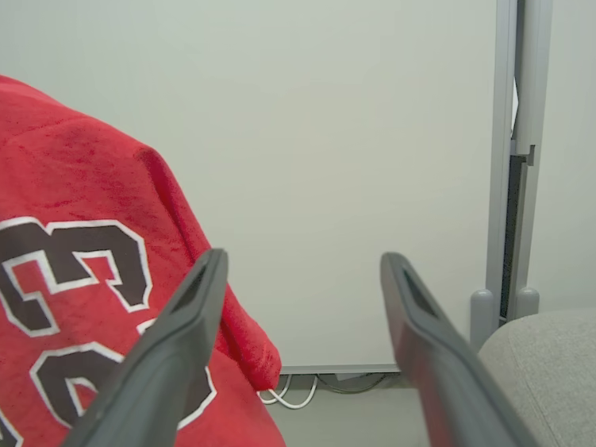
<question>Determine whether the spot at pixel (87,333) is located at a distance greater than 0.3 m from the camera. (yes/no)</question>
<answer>no</answer>
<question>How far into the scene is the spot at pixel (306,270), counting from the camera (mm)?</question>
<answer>Roughly 749 mm.</answer>
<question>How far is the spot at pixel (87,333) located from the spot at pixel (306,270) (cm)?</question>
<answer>Around 62.1 cm, point to point.</answer>
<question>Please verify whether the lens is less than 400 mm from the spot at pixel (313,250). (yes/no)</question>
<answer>no</answer>
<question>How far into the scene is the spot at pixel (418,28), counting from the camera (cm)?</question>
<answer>It's roughly 59.8 cm from the lens.</answer>
